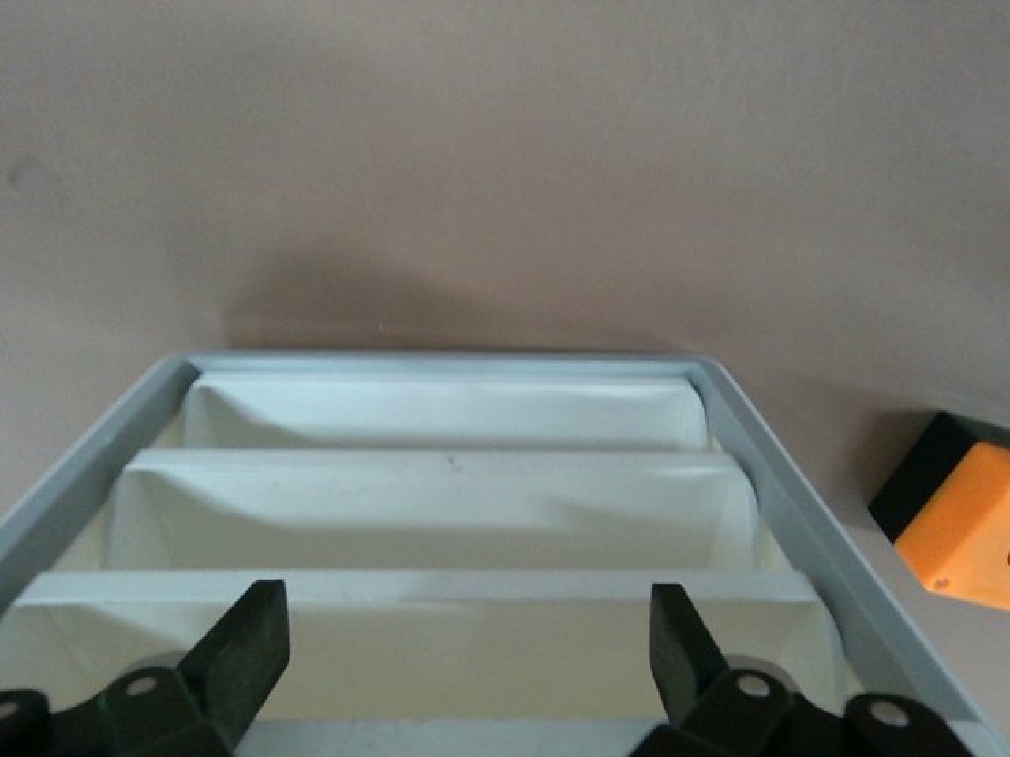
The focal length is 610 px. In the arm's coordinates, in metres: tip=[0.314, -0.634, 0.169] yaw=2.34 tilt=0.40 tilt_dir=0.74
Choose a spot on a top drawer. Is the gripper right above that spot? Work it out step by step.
Top drawer: pixel (460, 595)
Where the gripper would land: (492, 346)
Gap right in the image ≈ -0.005 m
Gap up in the image ≈ -0.014 m
Image right, in the arm's axes = (cos(yaw), sin(yaw)) = (cos(2.34), sin(2.34)) = (-0.696, 0.718)
Image up, in the arm's axes = (-sin(yaw), cos(yaw)) = (-0.718, -0.696)
Move = gap right × image right + gap up × image up = -0.005 × (-0.696, 0.718) + (-0.014) × (-0.718, -0.696) = (0.014, 0.006) m
Target = tip + move = (0.314, -0.634) + (0.014, 0.006) = (0.328, -0.628) m
Distance to move = √(0.014² + 0.006²) = 0.015 m
Lined up (within 0.02 m)? 0.015 < 0.02, so yes
